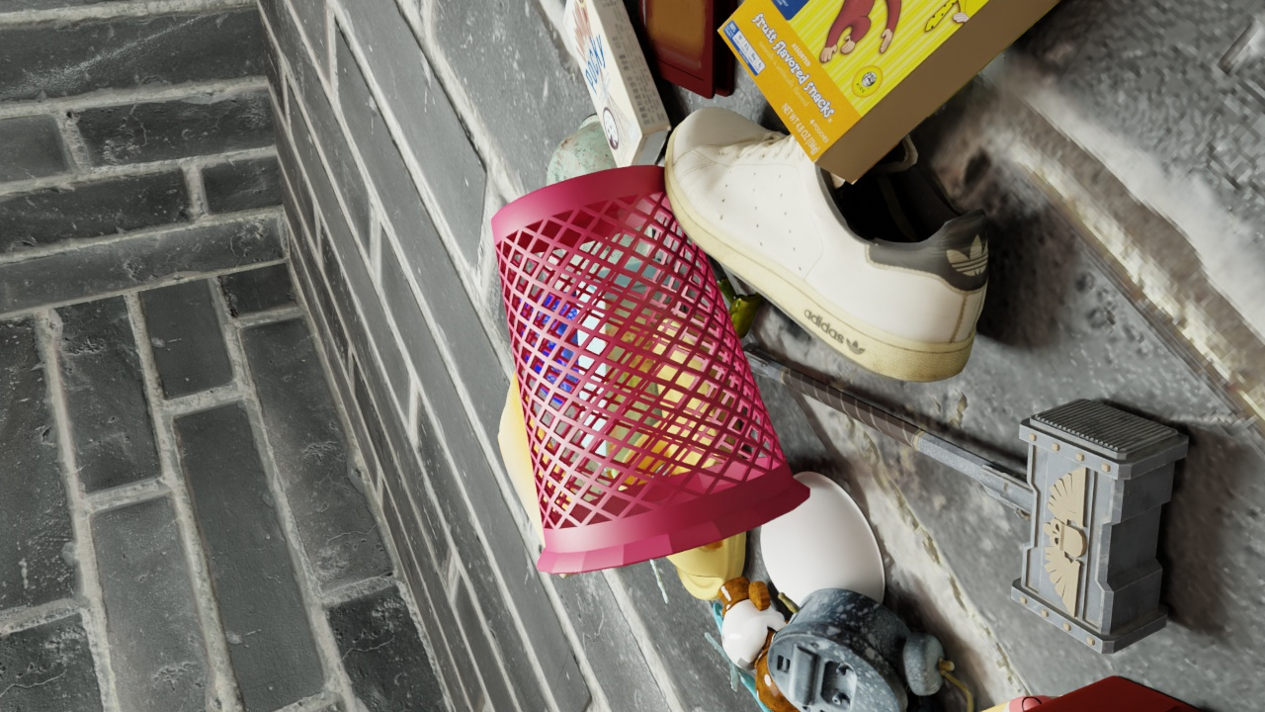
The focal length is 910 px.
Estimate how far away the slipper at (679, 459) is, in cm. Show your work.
Opposite edges: (661, 323), (717, 599)
Real span across the view ≈ 22.8 cm
Span in pixels = sqrt((717 - 661)^2 + (599 - 323)^2) = 282 px
Distance from the camera = focal length * real span / span in pixels = 910 * 22.8 / 282 = 73.6 cm
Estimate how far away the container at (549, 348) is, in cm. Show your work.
Opposite edges: (557, 296), (555, 407)
Real span across the view ≈ 11.1 cm
Span in pixels = sqrt((557 - 555)^2 + (407 - 296)^2) = 111 px
Distance from the camera = focal length * real span / span in pixels = 910 * 11.1 / 111 = 91.0 cm
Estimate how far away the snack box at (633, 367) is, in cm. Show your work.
Opposite edges: (637, 256), (637, 470)
Real span across the view ≈ 18.1 cm
Span in pixels = 470 - 256 = 214 px
Distance from the camera = focal length * real span / span in pixels = 910 * 18.1 / 214 = 77.0 cm
